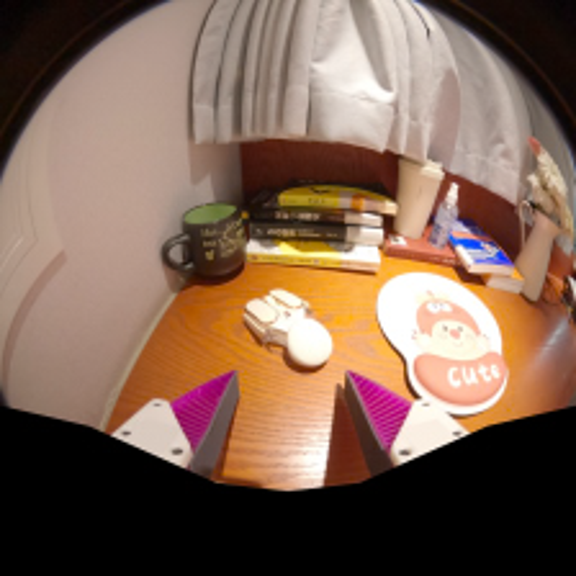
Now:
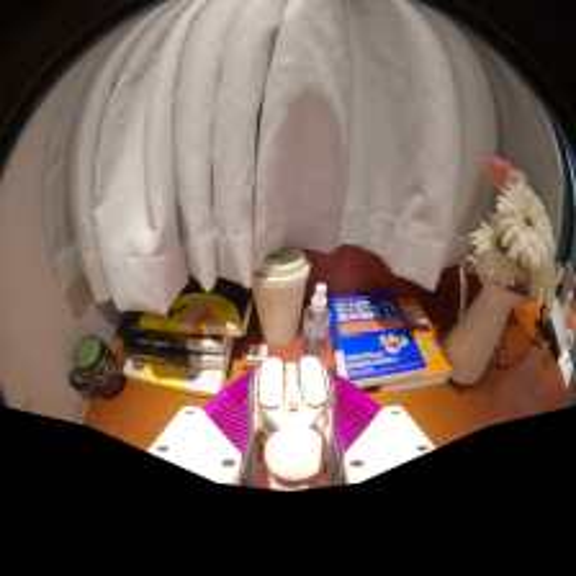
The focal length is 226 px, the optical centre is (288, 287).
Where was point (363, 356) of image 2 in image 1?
[476, 251]
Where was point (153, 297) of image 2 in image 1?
[378, 133]
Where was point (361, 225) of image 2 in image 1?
[461, 160]
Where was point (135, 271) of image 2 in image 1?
[366, 110]
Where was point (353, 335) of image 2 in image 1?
[464, 238]
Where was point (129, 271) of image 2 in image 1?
[360, 108]
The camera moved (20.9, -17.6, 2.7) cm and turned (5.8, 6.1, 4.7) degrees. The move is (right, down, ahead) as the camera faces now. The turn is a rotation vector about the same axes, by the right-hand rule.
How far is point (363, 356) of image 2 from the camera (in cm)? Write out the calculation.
Same point in image 1: (476, 251)
Lens distortion: too large to triangulate
Depth by eye ≈ 33.8 cm
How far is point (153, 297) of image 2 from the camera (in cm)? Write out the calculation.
Same point in image 1: (378, 133)
Lens distortion: too large to triangulate
Depth by eye ≈ 20.2 cm
